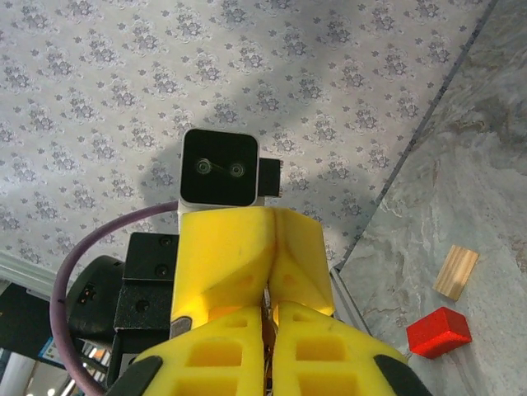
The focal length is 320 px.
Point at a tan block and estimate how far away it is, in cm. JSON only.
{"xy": [455, 271], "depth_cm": 36.8}
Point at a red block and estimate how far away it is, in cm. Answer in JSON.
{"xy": [438, 332], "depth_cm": 33.5}
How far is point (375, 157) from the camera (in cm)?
66.8
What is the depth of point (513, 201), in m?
0.354
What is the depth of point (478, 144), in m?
0.446
